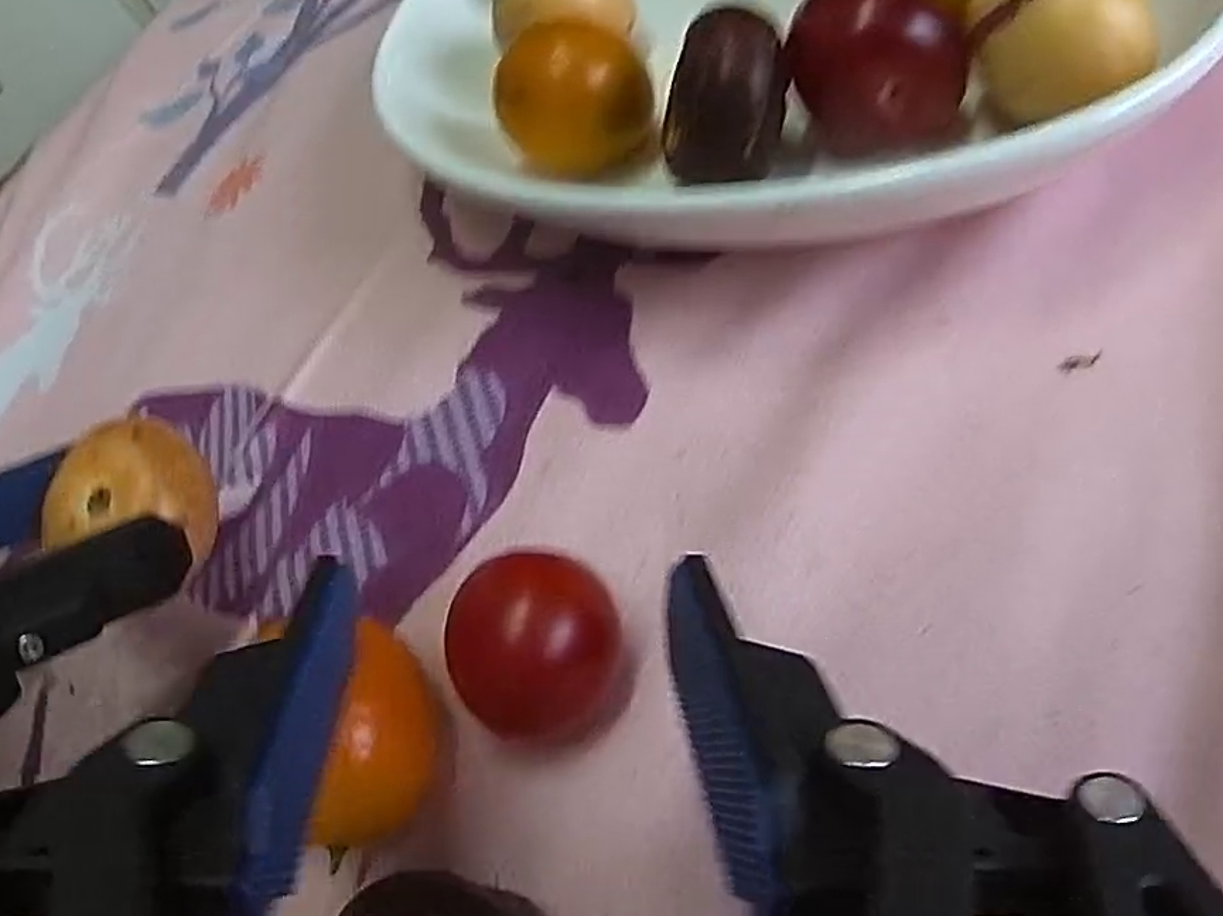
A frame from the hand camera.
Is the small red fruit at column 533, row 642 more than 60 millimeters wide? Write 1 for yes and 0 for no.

0

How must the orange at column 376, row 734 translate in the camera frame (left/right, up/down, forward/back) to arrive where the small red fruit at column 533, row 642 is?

Right 24 millimeters, up 17 millimeters and back 3 millimeters.

